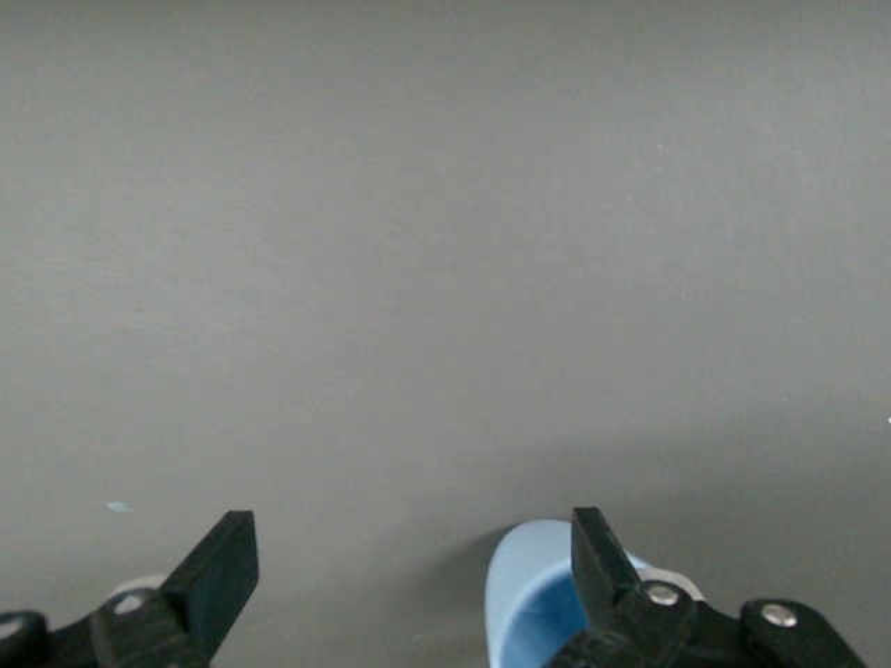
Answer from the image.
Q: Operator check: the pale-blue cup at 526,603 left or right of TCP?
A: right
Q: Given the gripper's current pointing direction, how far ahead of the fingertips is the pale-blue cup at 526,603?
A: 59 millimetres
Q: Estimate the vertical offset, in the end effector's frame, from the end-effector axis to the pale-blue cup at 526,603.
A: down: 55 millimetres
